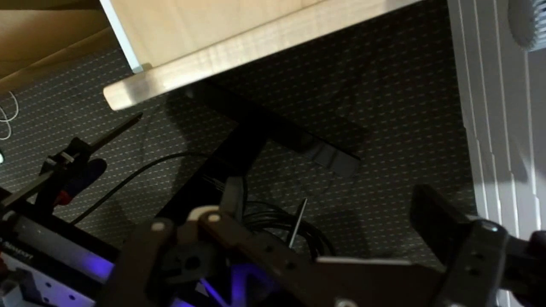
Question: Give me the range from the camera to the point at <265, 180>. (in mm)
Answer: roughly 1108 millimeters

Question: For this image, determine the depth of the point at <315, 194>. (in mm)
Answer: roughly 1084 millimeters

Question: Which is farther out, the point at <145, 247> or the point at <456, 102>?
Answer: the point at <456, 102>

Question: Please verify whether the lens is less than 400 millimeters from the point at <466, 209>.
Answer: no

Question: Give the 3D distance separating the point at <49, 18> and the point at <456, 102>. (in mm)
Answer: roughly 954 millimeters

